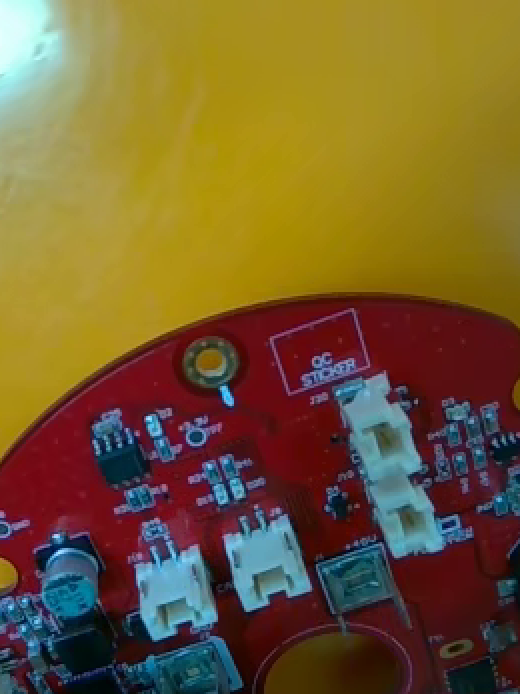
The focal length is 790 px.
**I want to know how far the spot at pixel 31,607 is from the camera. Use centimetres. No need to be exact.**
Around 10 cm.

**I'd like the distance from the camera to the spot at pixel 237,75. Use centimetres. No need to be exact.**
9 cm from the camera.

**Could you estimate how far the spot at pixel 373,181 is from the camera in centimetres? No need to be exact.**
Around 10 cm.

